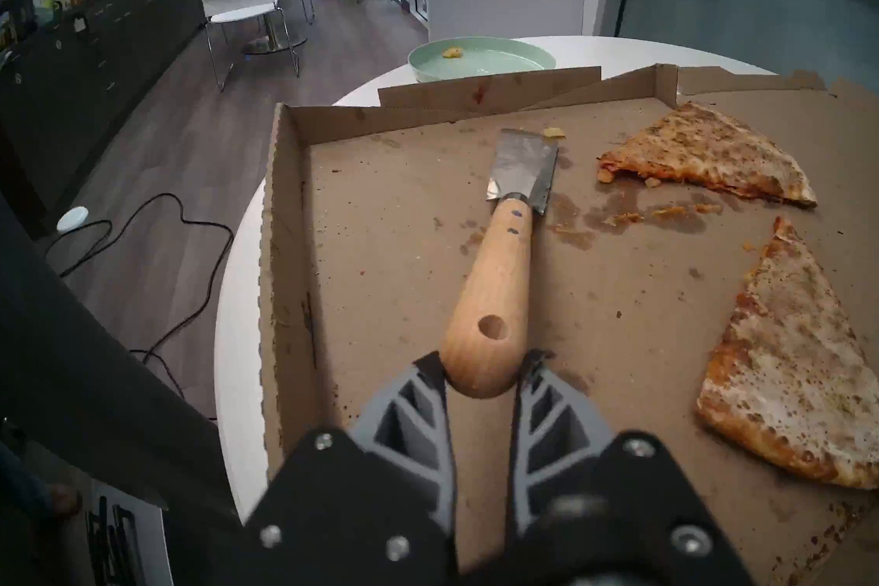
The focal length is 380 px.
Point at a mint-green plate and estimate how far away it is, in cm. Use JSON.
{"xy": [486, 53], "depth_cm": 51.7}
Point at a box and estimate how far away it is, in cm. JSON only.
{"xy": [376, 208], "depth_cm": 27.2}
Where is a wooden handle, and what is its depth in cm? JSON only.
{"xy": [482, 349], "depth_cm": 10.3}
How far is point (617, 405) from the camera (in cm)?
17.3
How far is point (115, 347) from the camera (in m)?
0.265
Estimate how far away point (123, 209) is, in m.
1.477
